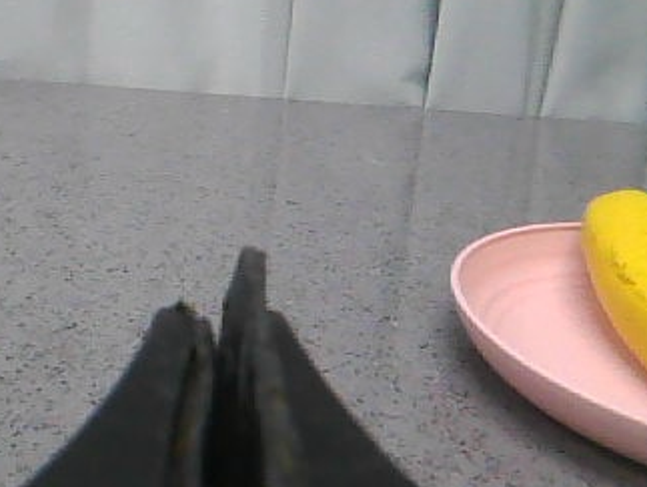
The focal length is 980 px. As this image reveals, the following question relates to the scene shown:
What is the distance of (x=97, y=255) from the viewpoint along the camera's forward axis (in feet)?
1.435

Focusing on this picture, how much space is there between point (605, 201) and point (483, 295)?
81mm

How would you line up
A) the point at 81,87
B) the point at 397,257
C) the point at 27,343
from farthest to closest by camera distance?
the point at 81,87 → the point at 397,257 → the point at 27,343

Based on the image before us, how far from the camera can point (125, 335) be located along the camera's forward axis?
36.8 centimetres

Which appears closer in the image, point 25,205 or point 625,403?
point 625,403

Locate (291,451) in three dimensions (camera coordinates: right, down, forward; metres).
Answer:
(-0.003, 0.018, 0.086)

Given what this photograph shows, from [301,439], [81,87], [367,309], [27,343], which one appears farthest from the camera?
[81,87]

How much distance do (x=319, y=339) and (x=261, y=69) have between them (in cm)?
41.8

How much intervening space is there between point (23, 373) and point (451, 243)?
0.241 metres

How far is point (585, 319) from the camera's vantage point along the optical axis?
0.425 metres

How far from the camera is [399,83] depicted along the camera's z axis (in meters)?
0.781

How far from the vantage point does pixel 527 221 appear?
0.550 metres

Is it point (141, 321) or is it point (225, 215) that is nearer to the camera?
point (141, 321)

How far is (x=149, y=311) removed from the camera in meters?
0.390

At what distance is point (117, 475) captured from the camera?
8.0 centimetres

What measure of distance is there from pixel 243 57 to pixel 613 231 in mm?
412

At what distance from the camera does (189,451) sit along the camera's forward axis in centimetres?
9.7

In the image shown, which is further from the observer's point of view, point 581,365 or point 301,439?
point 581,365

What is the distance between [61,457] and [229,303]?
0.153 feet

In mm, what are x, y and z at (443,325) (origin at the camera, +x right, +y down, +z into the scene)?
(48, 33, 411)

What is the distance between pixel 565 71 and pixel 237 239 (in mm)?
420

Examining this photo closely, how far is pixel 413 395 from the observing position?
13.93 inches

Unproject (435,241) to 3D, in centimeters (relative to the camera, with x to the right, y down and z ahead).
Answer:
(5.6, -0.1, 50.3)
